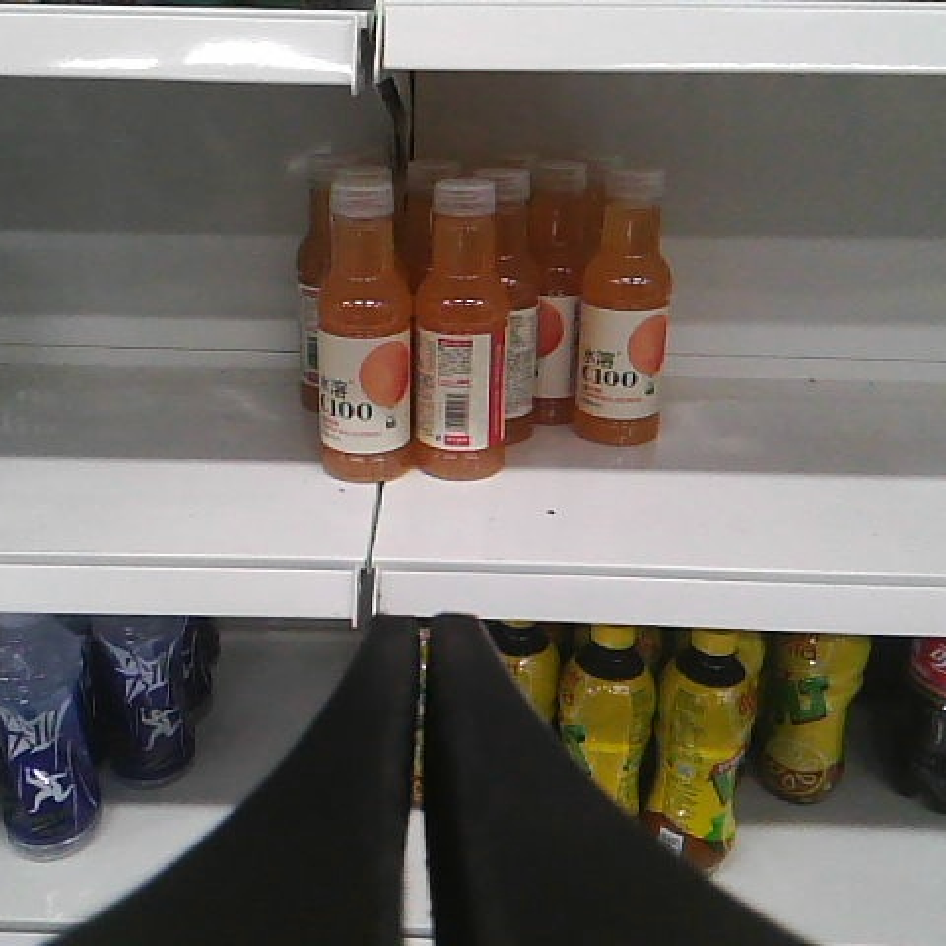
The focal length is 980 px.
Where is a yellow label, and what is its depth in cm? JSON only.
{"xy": [704, 720], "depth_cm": 67.0}
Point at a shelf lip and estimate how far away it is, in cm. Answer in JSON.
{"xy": [192, 44], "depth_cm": 44.9}
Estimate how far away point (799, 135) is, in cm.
79.0
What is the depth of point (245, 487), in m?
0.656
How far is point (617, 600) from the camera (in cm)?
56.4
